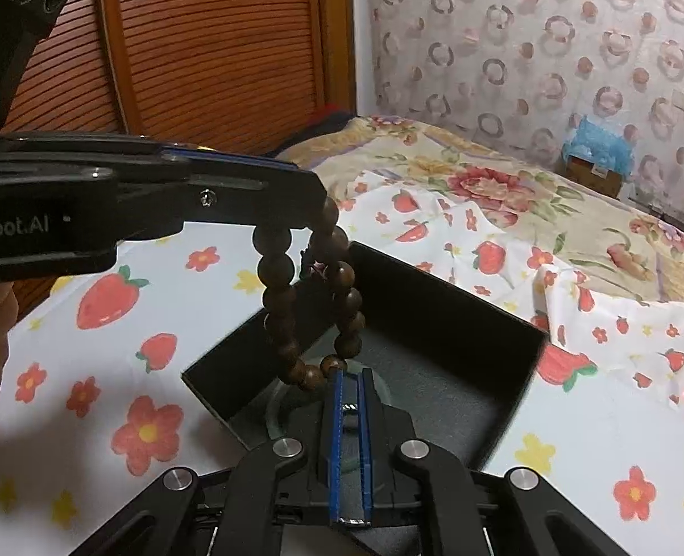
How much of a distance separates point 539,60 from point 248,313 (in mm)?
1886

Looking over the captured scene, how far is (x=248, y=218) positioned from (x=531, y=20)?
1948 mm

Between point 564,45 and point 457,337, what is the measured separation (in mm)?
1859

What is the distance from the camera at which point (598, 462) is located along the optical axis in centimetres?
14.1

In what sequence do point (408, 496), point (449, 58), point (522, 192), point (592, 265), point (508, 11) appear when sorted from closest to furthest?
point (408, 496), point (592, 265), point (522, 192), point (508, 11), point (449, 58)

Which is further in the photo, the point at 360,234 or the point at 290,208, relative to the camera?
the point at 360,234

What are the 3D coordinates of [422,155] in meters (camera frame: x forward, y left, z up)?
(1.120, -0.270, 0.419)

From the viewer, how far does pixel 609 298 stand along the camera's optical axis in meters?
0.550

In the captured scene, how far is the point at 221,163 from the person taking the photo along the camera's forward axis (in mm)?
87

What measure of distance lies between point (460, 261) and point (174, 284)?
54.1 cm

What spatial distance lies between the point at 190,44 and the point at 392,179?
694mm

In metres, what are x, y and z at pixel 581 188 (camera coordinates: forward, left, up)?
(0.943, -0.796, 0.310)

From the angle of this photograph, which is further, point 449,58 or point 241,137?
point 449,58

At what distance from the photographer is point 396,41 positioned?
1.733 metres

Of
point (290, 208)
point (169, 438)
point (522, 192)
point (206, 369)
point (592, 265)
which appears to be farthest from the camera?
point (522, 192)

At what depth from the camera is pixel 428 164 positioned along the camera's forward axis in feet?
3.544

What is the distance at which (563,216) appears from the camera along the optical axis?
0.845 m

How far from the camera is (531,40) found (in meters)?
1.273

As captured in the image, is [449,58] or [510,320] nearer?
[510,320]

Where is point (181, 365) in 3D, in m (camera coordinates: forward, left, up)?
(0.220, 0.112, -0.059)

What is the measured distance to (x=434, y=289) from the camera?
18.5cm

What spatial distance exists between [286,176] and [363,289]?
130mm

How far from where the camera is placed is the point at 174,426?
185 millimetres
